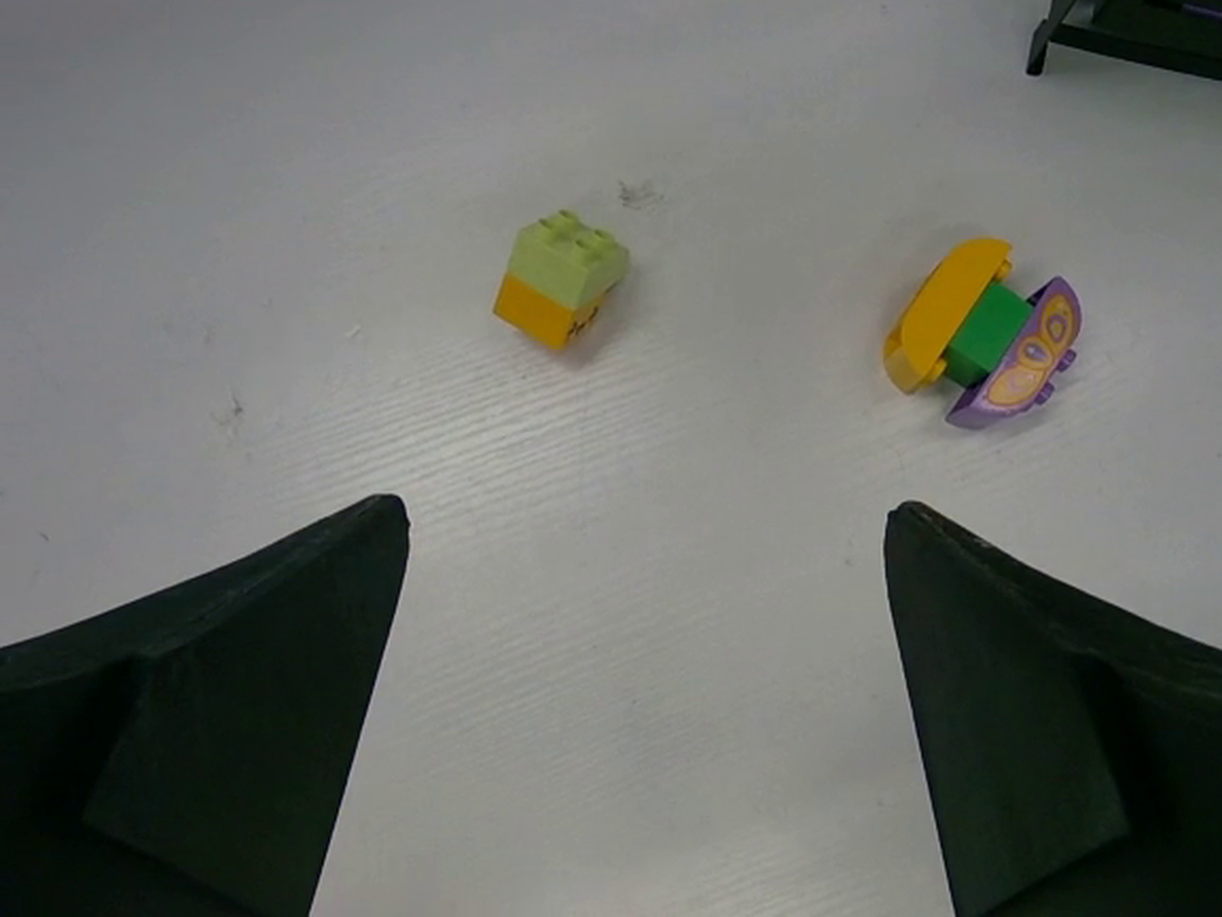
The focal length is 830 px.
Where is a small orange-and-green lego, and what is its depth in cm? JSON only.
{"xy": [566, 265], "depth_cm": 30.6}
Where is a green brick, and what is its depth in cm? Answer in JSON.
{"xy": [1000, 314], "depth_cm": 31.2}
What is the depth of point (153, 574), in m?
0.340
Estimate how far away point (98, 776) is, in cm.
7.1
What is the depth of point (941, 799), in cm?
11.6
